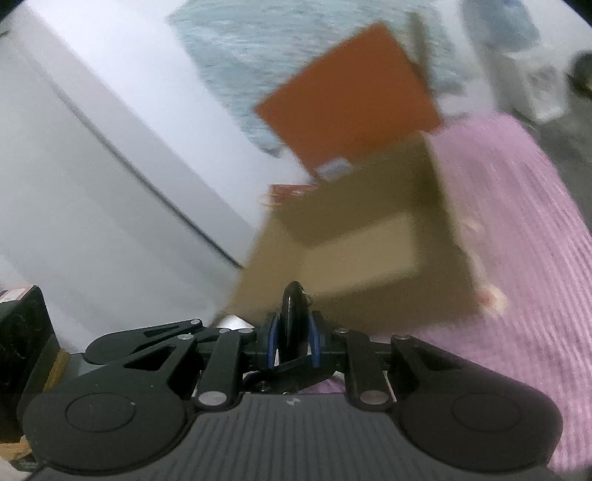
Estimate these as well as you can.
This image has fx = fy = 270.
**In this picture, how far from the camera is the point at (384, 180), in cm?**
about 39.3 cm

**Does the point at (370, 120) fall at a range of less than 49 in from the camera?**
yes

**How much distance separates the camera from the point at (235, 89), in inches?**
about 48.7 in

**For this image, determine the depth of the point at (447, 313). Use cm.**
about 25.7 cm

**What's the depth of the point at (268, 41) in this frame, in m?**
about 1.051 m

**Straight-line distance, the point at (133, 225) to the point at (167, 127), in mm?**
about 482 mm

